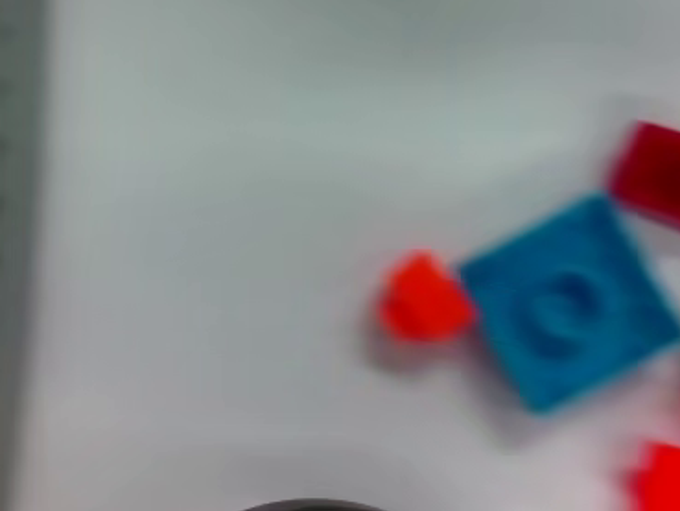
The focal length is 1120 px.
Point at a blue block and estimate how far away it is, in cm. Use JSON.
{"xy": [568, 297], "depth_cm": 20.8}
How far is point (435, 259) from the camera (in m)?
0.222
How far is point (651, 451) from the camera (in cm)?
20.2
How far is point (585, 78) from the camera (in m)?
0.225
